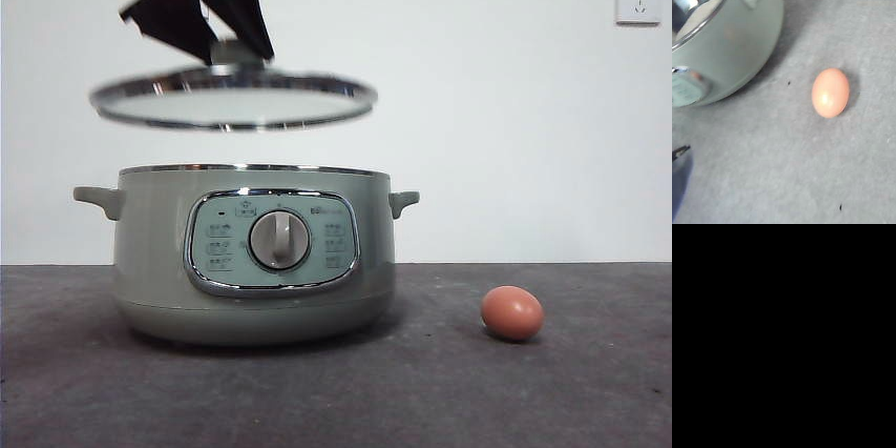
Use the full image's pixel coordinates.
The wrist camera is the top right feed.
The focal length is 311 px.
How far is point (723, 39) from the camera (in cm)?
32.7
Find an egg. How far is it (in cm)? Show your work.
Position in the image: (830, 92)
Edges: (830, 68), (830, 117)
Size in the image = 117 − 68 = 49 px
Actual size ≈ 5.7 cm
Depth = focal length × actual size / size in the image = 311 × 5.7 / 49 = 36.2 cm
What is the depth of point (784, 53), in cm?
42.3
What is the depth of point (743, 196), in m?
0.367
